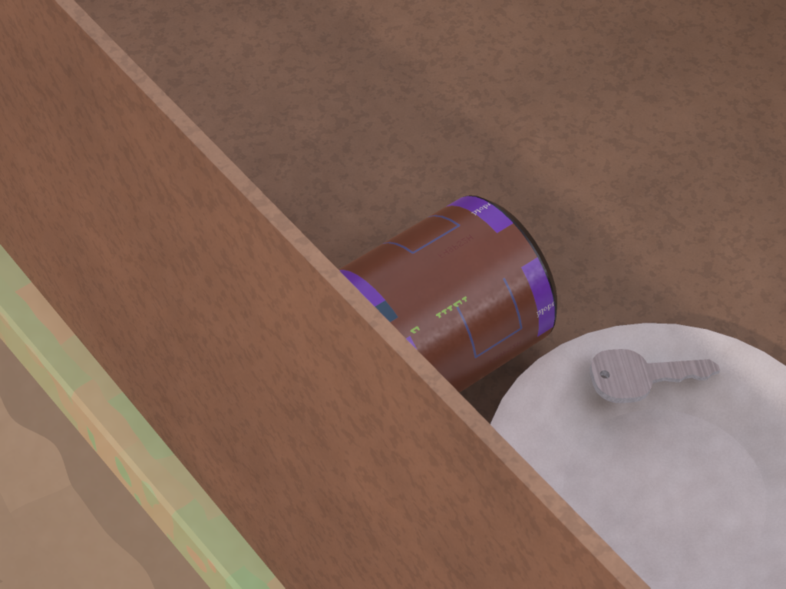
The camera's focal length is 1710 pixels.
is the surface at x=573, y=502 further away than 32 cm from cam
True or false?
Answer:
true
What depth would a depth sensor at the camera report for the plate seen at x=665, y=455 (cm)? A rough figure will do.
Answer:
67 cm
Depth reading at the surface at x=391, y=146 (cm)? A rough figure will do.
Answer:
78 cm
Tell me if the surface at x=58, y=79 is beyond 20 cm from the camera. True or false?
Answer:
true
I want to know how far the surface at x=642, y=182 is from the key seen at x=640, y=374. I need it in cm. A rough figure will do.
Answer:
13 cm
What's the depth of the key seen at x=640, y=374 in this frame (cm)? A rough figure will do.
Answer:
67 cm
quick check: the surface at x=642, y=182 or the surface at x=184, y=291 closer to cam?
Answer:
the surface at x=184, y=291
